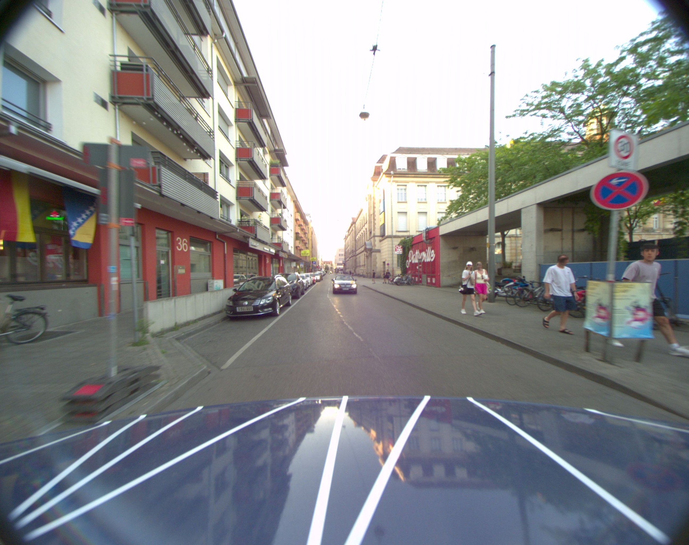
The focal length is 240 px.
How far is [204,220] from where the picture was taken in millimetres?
10782

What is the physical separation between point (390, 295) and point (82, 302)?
13.7 m

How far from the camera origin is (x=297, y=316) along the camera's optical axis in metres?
9.40

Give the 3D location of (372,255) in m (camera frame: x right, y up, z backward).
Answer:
(5.12, 3.75, -45.78)

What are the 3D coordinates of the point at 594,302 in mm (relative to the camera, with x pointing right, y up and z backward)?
(4129, -457, -4017)

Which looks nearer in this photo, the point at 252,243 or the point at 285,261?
the point at 252,243

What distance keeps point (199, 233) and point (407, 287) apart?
17322 millimetres

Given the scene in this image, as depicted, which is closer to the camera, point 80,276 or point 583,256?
point 80,276

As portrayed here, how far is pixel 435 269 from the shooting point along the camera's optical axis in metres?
20.2

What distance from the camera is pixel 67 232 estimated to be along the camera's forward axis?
5861 millimetres

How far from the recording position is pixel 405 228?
1589 inches

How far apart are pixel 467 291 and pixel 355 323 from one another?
12.6ft

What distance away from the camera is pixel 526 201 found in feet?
35.3

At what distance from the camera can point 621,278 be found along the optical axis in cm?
430

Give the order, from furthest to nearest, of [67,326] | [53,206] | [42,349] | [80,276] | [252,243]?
[252,243] → [80,276] → [67,326] → [53,206] → [42,349]

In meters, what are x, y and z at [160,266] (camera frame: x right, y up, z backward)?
(-7.47, 0.35, -9.76)

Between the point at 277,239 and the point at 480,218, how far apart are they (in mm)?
23442

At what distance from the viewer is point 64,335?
19.0 ft

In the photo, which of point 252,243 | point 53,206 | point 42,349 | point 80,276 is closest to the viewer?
point 42,349

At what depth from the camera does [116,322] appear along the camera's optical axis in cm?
697

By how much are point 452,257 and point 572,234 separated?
8.72 meters

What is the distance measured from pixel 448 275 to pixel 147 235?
18844 mm

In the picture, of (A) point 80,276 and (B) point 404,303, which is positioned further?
(B) point 404,303
